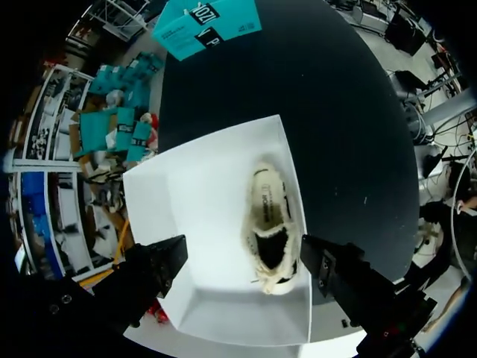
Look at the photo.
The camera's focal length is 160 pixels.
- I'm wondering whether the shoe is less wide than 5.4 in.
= yes
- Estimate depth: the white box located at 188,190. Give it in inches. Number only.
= 14.1
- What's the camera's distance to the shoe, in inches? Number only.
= 8.9
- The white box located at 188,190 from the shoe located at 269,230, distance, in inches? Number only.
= 8.7
